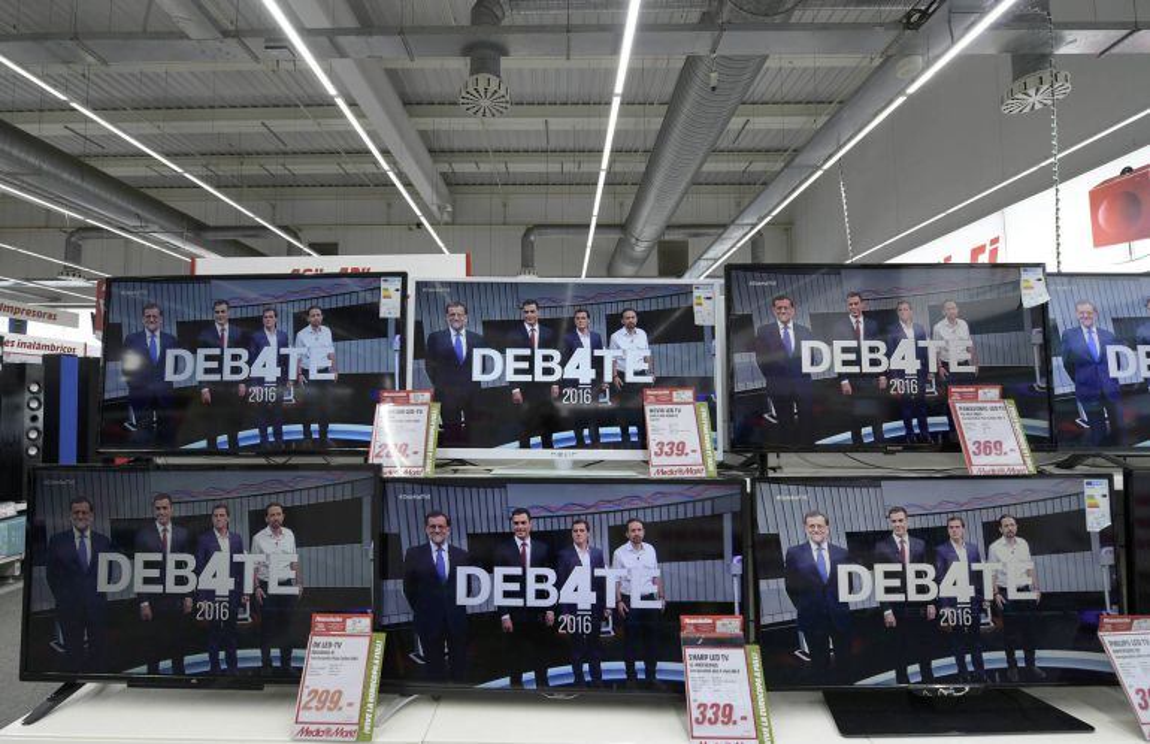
### Please determine how far apart the tv stand @ <946, 714> and the price tag @ <677, 434> are.
0.85 metres.

### Please determine how far apart the flat screen television @ <565, 583> and the television screen @ <935, 580> are.
0.84 metres.

### Please determine how far apart the surface at <802, 505> and the surface at <1037, 408> are.
0.65 metres.

### Please determine how far apart the surface at <438, 577> and the surface at <1047, 635> are.
1.39 metres.

